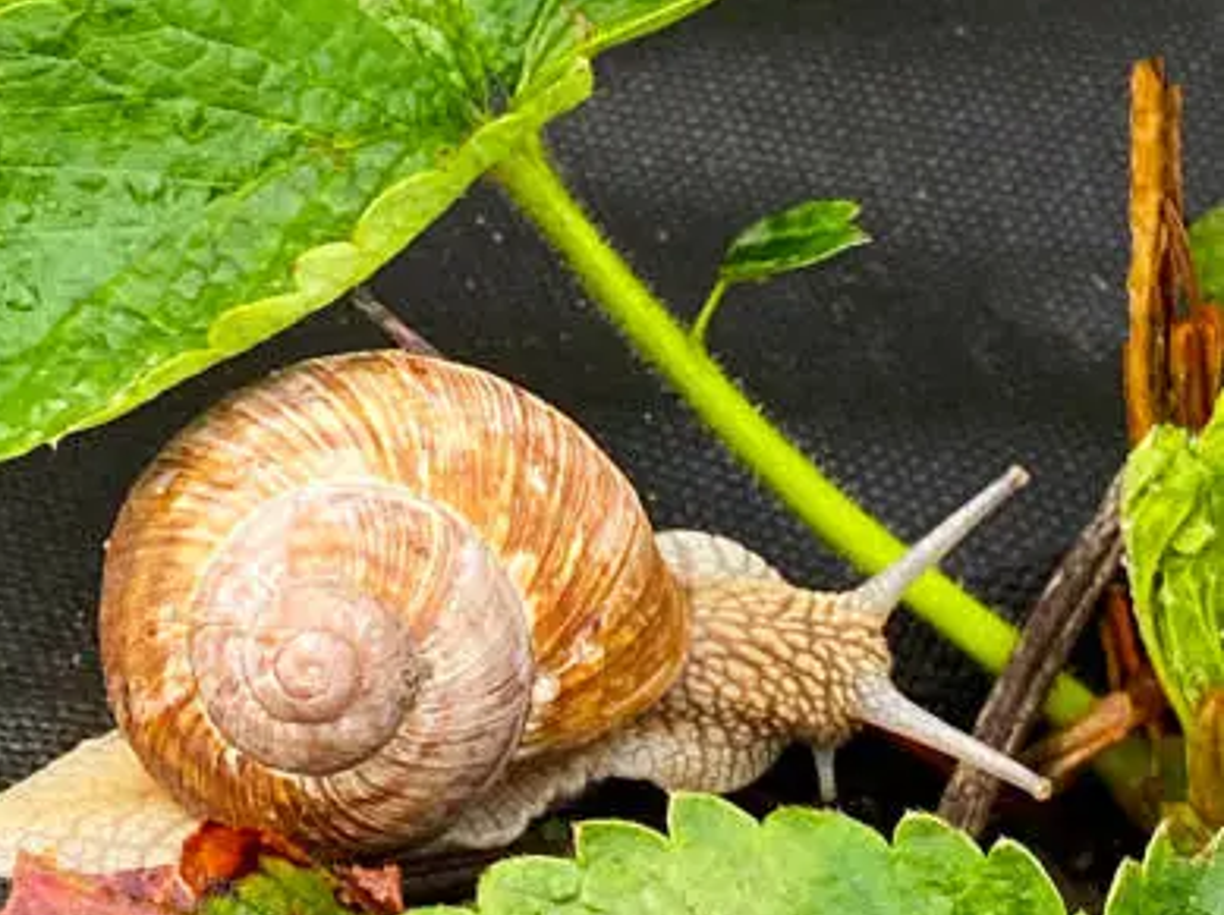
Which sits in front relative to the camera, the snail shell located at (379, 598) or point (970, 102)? snail shell located at (379, 598)
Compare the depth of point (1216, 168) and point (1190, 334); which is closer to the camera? point (1190, 334)
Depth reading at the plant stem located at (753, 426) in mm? 285
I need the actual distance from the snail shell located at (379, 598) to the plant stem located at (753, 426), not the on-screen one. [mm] 30
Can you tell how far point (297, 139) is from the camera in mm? 267
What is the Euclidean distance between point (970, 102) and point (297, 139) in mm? 111
